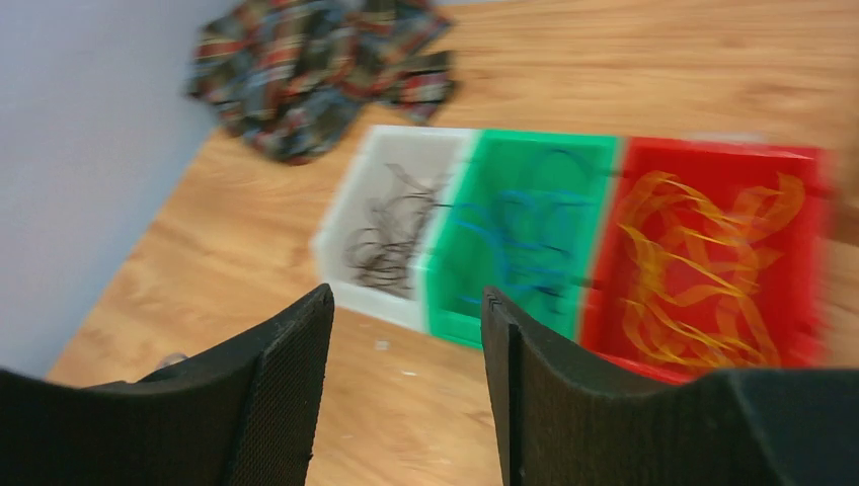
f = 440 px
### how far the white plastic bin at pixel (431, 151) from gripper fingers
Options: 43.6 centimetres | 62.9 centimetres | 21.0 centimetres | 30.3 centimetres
30.3 centimetres

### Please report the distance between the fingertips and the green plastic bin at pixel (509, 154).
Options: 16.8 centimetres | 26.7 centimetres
26.7 centimetres

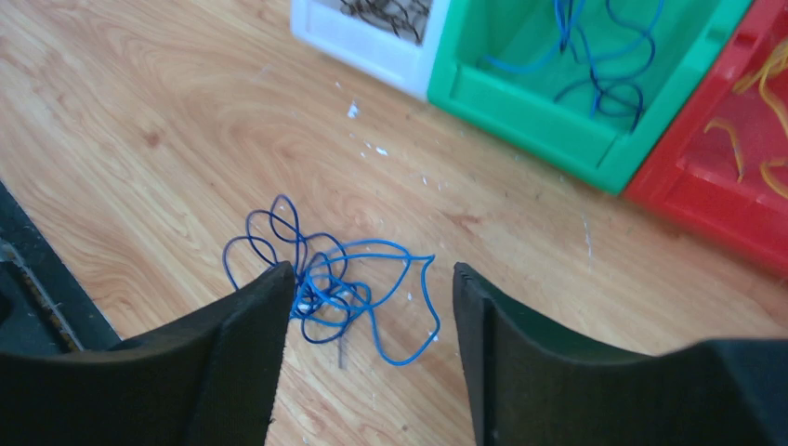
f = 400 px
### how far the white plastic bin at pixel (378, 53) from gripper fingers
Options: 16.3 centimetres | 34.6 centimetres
16.3 centimetres

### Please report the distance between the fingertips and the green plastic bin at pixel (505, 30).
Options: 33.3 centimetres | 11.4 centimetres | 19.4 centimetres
19.4 centimetres

